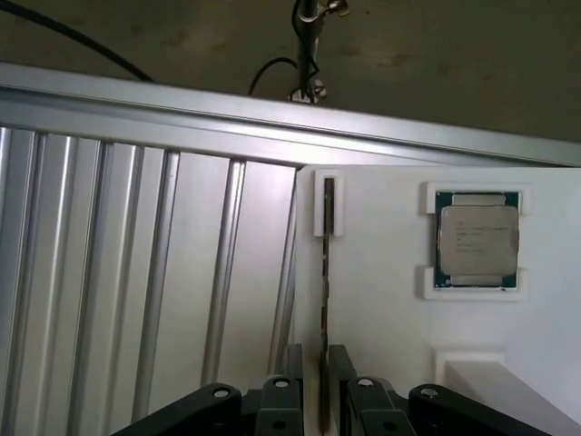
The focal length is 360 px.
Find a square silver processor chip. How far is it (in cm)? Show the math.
Location: (478, 235)
Edge pixels: (438, 244), (517, 244)
Span in pixels = 517 - 438 = 79 px
Real span ≈ 4.1 cm
Depth = focal length * real span / span in pixels = 360 * 4.1 / 79 = 18.7 cm
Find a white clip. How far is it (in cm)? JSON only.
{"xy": [321, 174], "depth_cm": 18.0}
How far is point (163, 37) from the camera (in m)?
1.062
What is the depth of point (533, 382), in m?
0.204
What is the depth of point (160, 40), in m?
1.062
